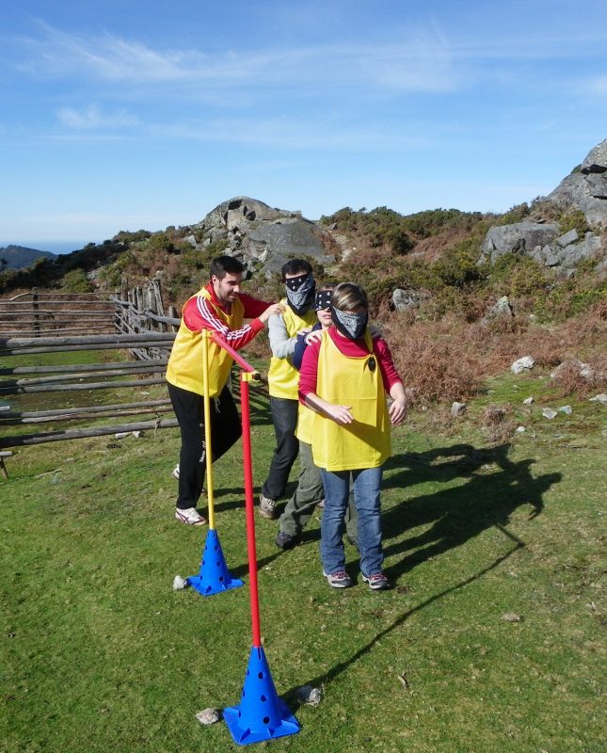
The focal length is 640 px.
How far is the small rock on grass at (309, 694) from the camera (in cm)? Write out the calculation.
Endpoints: (297, 694), (322, 694)
Actual size ≈ 11.9 cm
Apparent size = 322 - 297 = 25 px
Distance from the camera = focal length * actual size / apparent size = 640 * 11.9 / 25 = 304.6 cm
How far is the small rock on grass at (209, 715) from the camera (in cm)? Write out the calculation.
Endpoints: (195, 716), (220, 716)
Actual size ≈ 11.3 cm
Apparent size = 220 - 195 = 25 px
Distance from the camera = focal length * actual size / apparent size = 640 * 11.3 / 25 = 289.3 cm
